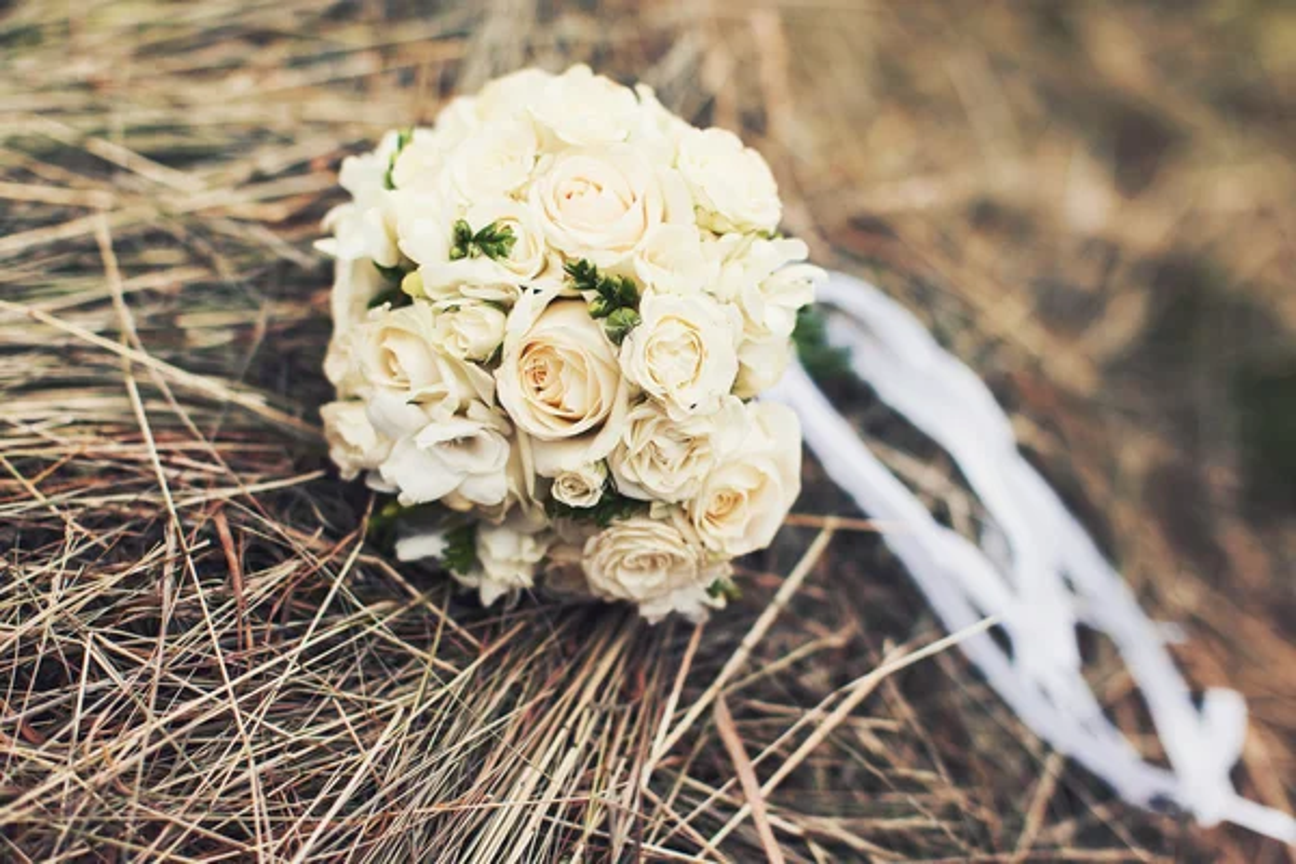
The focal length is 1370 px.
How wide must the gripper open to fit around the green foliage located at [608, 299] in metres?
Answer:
0.02 metres.
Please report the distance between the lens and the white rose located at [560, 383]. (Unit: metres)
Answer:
0.50 metres.
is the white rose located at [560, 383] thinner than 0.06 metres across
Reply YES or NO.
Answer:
YES.
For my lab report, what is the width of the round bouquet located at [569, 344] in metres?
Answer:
0.21 metres.
